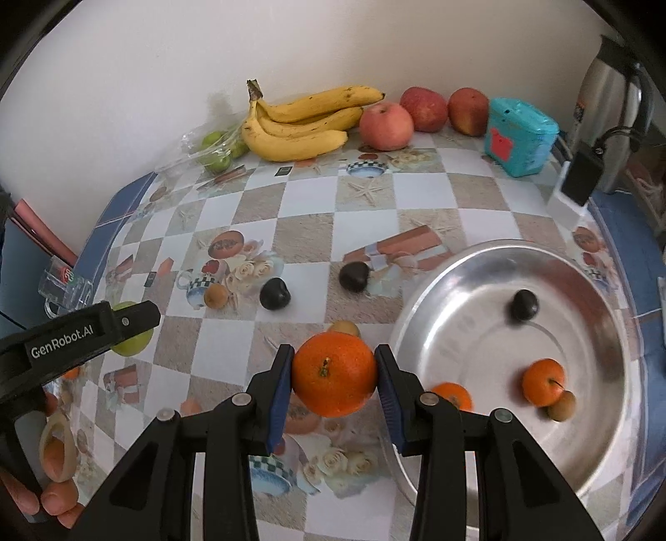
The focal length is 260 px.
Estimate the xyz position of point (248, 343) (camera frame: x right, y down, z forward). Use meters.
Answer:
(-0.077, 0.053, 0.222)

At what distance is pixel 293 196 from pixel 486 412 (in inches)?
11.81

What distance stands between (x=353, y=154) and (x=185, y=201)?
0.278 meters

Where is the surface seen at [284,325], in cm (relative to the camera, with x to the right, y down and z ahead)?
(-4.2, 3.5, 22.4)

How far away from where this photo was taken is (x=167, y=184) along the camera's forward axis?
0.424 m

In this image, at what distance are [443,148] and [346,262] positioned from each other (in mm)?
226

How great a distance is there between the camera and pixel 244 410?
7.3 cm

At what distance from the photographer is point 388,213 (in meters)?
0.254

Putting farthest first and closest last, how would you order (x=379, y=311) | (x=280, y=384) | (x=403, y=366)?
(x=379, y=311), (x=403, y=366), (x=280, y=384)

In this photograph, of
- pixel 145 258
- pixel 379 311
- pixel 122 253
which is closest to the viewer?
pixel 379 311

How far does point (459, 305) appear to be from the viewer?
7.58 inches

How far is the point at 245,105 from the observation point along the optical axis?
0.377 metres

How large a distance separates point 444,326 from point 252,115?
0.393 metres

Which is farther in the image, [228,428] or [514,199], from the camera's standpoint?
[514,199]

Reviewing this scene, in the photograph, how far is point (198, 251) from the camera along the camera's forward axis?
29.6cm

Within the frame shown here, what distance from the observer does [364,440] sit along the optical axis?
165 mm

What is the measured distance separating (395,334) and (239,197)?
0.279m

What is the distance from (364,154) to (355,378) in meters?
0.306

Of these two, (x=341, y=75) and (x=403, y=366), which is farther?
(x=341, y=75)

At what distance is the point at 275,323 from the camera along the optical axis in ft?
0.742

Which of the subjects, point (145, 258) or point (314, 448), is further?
point (145, 258)

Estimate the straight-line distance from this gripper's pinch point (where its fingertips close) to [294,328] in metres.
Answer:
0.097

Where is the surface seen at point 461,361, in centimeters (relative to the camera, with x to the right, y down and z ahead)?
(10.2, 5.9, 17.5)

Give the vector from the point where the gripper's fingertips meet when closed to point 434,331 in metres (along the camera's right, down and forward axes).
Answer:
(0.080, -0.001, 0.058)

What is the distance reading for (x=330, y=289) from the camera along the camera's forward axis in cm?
23.1

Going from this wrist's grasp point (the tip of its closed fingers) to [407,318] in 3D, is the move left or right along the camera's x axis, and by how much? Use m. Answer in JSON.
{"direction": "right", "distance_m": 0.051}

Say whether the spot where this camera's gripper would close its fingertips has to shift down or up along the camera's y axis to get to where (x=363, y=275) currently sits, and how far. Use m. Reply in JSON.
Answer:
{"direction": "up", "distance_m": 0.045}
